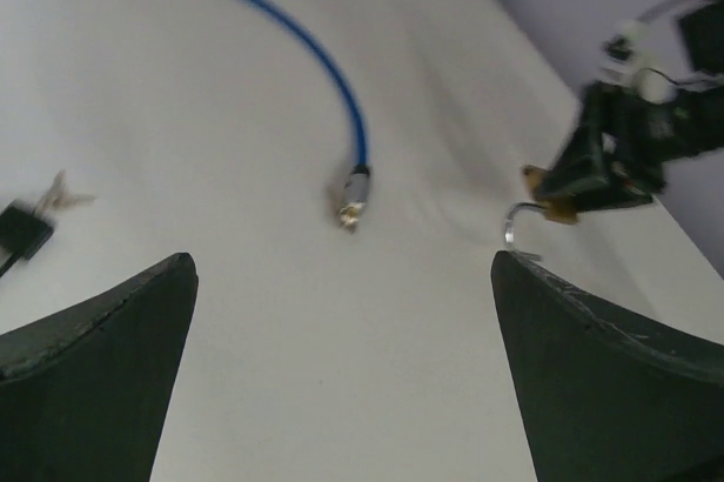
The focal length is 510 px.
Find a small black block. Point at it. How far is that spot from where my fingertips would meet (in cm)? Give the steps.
Where the fingertips would meet: pixel (343, 261), depth: about 14.9 cm
Small black block: pixel (20, 229), depth: about 35.3 cm
Forward = object depth - fingertip depth = 35.3 - 14.9 = 20.4 cm
Right of the fingertips: about -23.0 cm
Down from the fingertips: about 0.2 cm
Distance = sqrt(forward^2 + right^2 + down^2) = sqrt(20.4^2 + (-23.0)^2 + 0.2^2) = 30.7 cm
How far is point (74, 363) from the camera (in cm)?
8.2
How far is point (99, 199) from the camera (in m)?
0.405
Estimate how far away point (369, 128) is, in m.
0.582
